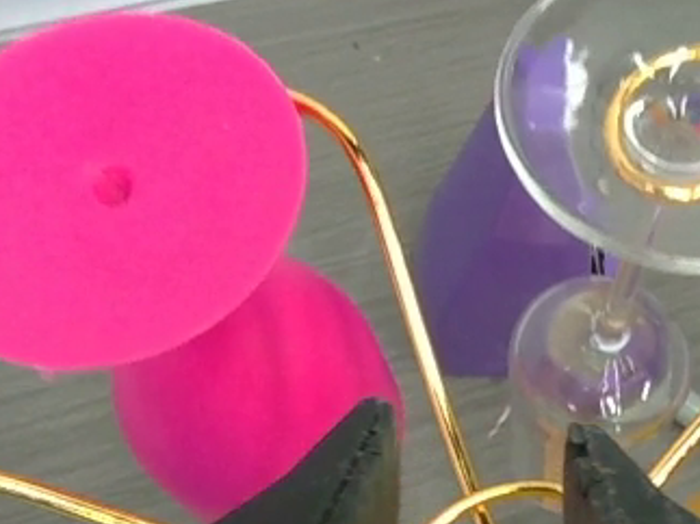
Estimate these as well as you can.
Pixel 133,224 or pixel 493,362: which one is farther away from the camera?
pixel 493,362
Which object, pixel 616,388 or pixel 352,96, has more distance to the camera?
pixel 352,96
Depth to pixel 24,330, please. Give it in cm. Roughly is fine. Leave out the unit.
17
